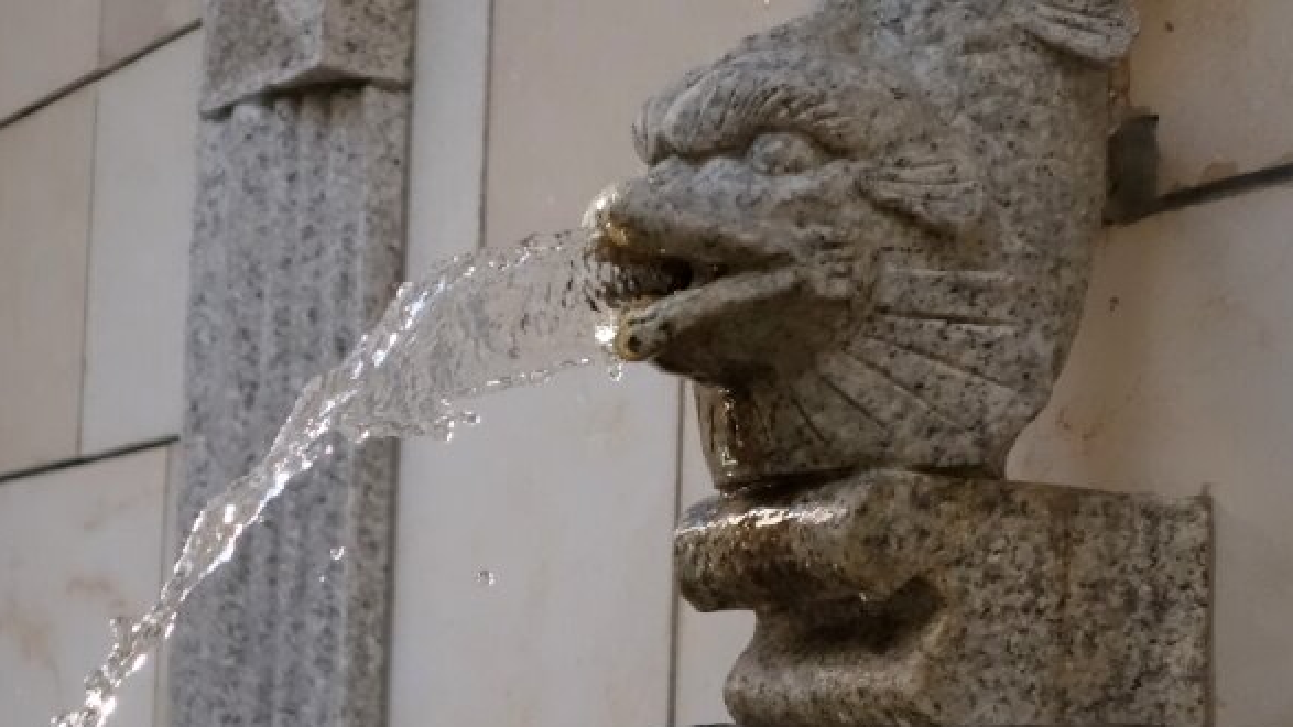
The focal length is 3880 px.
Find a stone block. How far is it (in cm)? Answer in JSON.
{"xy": [957, 602], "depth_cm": 229.3}
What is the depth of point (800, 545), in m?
2.312
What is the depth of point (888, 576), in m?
2.289
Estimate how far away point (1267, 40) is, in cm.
244.1
